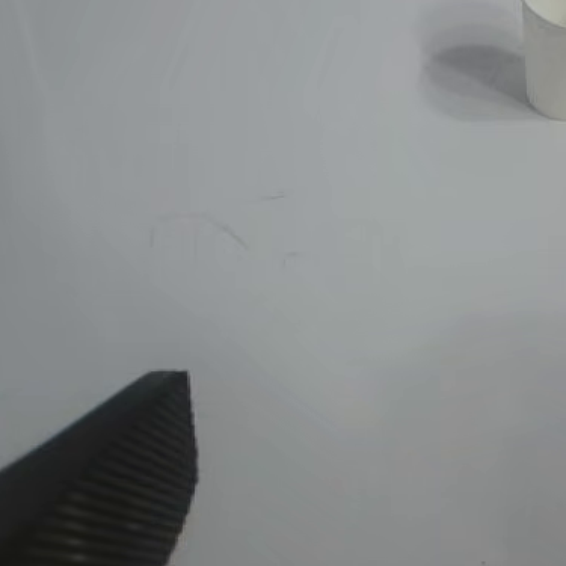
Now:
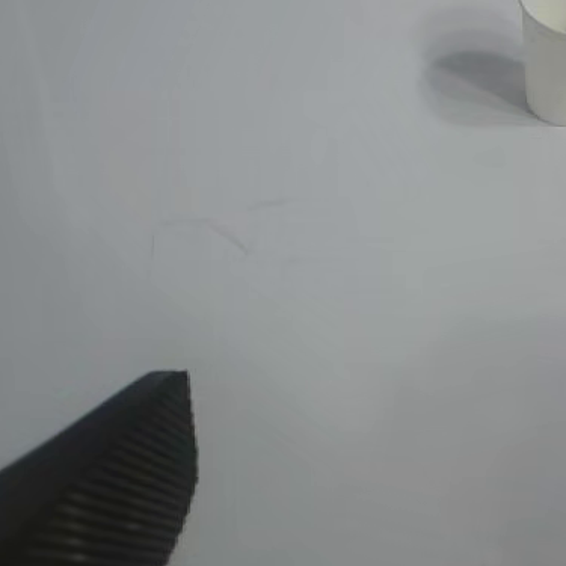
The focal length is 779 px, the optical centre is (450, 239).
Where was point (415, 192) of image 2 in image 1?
[414, 187]
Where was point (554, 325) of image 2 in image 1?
[553, 321]
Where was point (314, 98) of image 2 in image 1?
[313, 93]
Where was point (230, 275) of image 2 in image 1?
[227, 270]
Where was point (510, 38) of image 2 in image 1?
[510, 33]
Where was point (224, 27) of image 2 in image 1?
[222, 21]
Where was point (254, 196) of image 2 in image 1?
[251, 191]
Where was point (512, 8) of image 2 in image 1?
[512, 3]
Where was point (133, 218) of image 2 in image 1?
[129, 212]
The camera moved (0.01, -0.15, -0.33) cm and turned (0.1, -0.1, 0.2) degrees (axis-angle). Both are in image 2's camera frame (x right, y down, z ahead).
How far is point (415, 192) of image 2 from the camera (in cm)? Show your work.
In image 1: (414, 187)
Lens distortion: small
Corrected for the turn = (414, 187) rotated by (-0.1, 0.1, -0.2) degrees = (415, 188)
Shift in y = 188 - 192 = -4 px, too small to triangulate
Estimated depth: about 47.6 cm
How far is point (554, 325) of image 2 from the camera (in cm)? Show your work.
In image 1: (553, 321)
Lens distortion: small
Corrected for the turn = (553, 321) rotated by (-0.1, 0.1, -0.2) degrees = (555, 322)
Shift in y = 322 - 325 = -3 px, too small to triangulate
Estimated depth: about 42.1 cm
